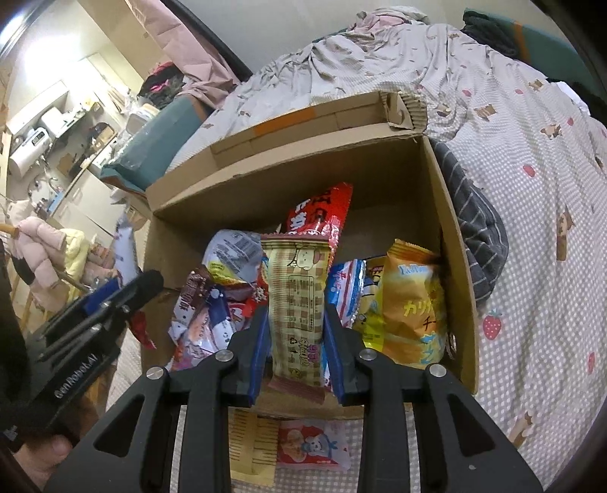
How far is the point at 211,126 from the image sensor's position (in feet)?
2.010

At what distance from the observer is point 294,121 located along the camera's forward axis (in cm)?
30.9

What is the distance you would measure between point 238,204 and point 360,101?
22.9 cm

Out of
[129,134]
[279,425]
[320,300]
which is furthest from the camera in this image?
[129,134]

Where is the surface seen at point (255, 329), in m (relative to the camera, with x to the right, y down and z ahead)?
(-0.017, 0.034, 0.099)

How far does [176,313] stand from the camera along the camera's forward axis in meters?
0.201

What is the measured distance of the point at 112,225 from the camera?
2.003 metres

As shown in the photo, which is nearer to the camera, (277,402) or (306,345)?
(306,345)

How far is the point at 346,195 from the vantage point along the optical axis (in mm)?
186

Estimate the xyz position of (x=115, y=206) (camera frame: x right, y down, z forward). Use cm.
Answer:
(-203.9, -52.3, 205.7)

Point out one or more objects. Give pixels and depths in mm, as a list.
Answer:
- small pink-and-red packet (311, 448): 159 mm
- orange packet (414, 311): 118 mm
- striped grey cloth (478, 228): 164 mm
- beige checked snack packet (298, 296): 108 mm

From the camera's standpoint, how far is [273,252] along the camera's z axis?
0.112m

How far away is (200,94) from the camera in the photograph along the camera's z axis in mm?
692

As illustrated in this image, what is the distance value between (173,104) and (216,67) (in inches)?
14.04

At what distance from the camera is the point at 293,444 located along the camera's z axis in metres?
0.166

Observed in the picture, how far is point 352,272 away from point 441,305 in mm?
77

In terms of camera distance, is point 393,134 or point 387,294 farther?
point 393,134

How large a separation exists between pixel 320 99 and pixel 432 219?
1.447 feet
